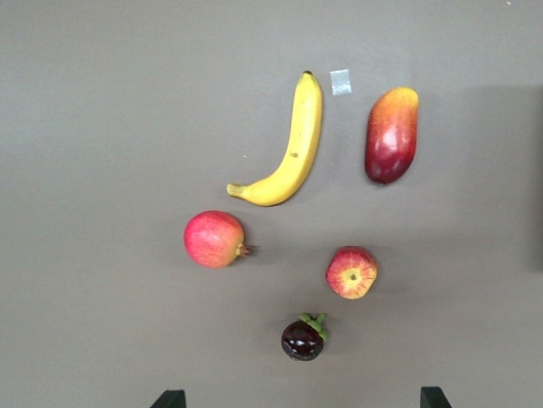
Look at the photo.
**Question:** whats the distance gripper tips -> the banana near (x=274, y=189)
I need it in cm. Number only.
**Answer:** 39

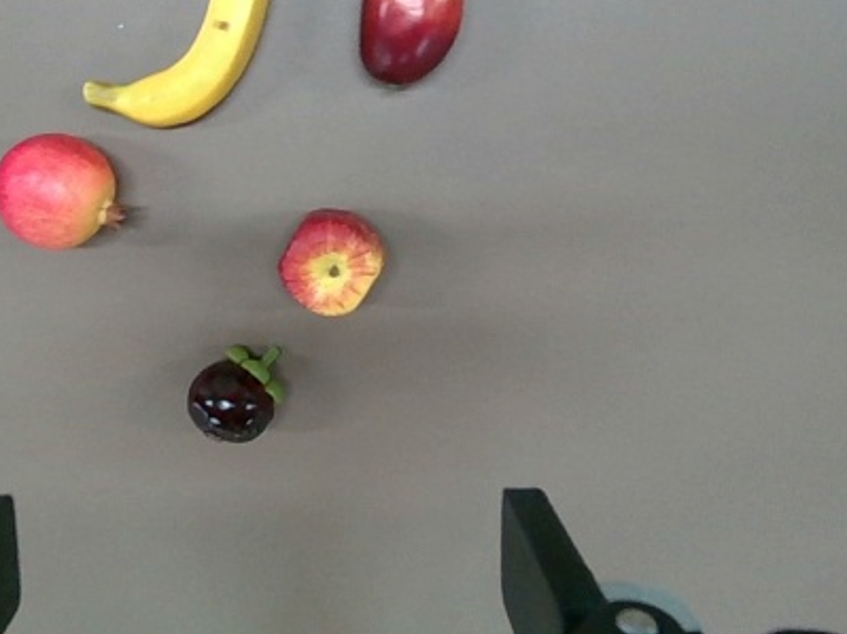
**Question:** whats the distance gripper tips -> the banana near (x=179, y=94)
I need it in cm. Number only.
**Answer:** 41

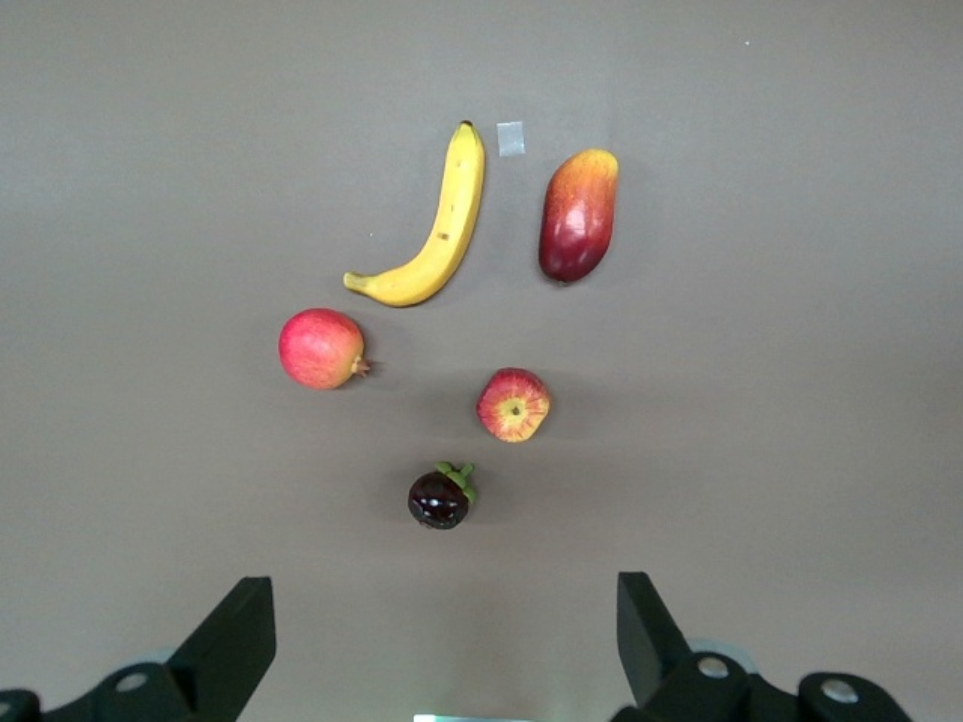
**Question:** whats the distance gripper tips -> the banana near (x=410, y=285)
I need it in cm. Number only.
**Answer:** 41

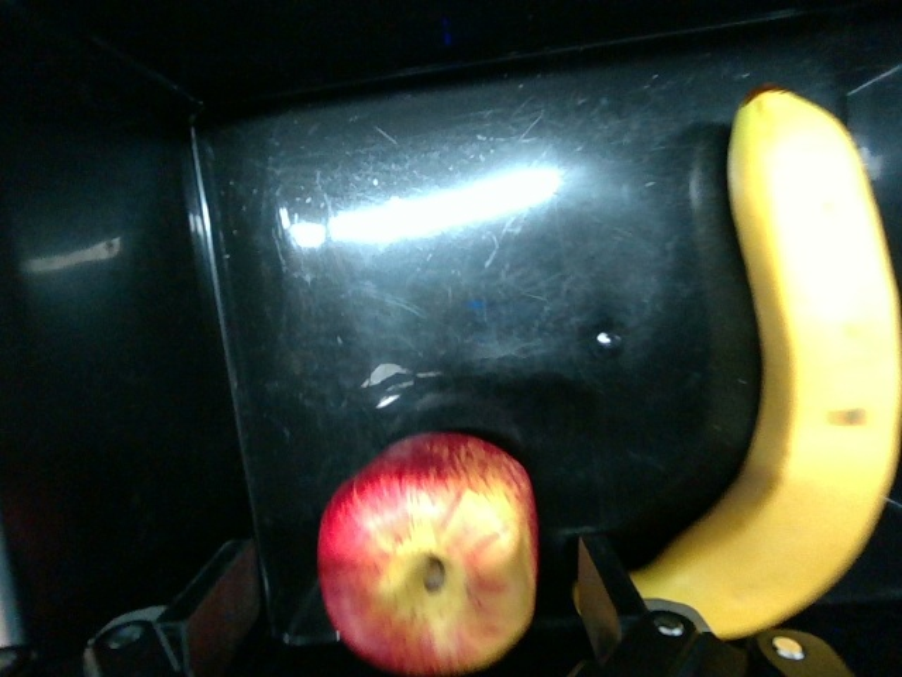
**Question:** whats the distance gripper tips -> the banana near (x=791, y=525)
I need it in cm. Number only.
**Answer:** 12

